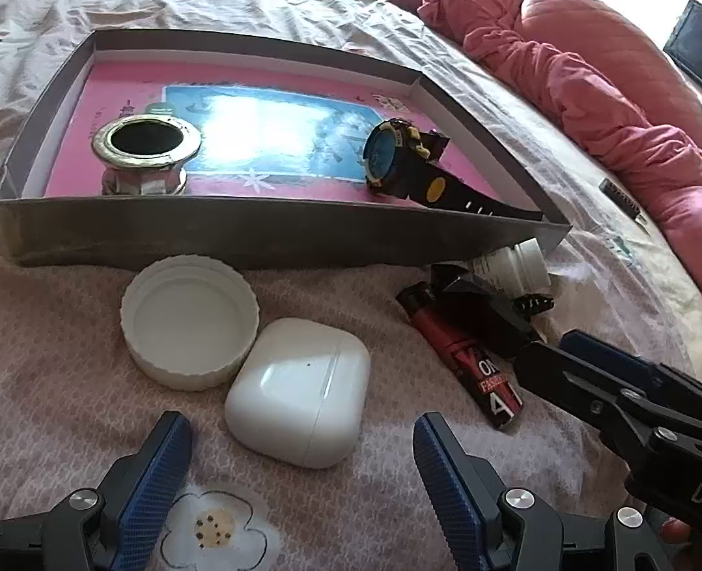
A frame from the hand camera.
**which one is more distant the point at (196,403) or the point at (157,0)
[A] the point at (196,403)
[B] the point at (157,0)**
[B]

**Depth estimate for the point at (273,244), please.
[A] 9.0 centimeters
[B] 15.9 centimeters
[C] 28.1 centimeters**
[B]

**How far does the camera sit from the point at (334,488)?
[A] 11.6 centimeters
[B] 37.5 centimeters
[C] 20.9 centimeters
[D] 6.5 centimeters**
[A]

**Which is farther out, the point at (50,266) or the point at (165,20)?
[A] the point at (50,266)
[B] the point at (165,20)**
[B]

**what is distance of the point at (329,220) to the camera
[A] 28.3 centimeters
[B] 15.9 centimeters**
[B]

